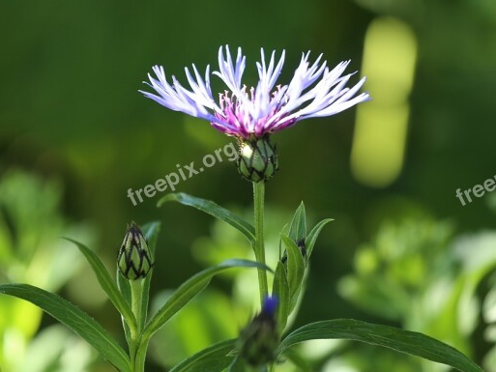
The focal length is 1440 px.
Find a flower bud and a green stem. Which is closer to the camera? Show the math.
Flower bud: at (261, 335), depth ≈ 32.3 cm
Green stem: at (263, 283), depth ≈ 37.7 cm
Comparison: 32.3 < 37.7
Answer: flower bud
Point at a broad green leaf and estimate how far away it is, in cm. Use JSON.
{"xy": [390, 342], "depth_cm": 37.2}
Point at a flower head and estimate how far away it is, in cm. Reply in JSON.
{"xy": [258, 99], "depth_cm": 38.8}
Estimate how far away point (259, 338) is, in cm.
32.3
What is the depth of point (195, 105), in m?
0.386
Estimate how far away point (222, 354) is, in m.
0.388
